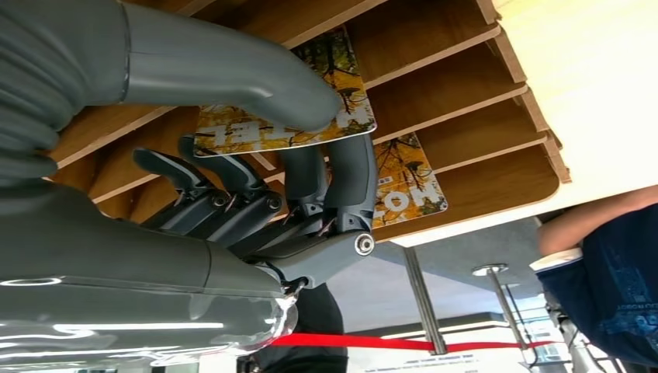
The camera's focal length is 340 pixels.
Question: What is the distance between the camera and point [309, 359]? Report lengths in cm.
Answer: 72.3 cm.

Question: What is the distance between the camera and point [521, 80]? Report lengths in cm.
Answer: 12.5 cm.

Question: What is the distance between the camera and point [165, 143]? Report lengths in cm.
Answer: 16.6 cm.

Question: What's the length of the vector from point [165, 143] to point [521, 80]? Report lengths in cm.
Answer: 16.0 cm.

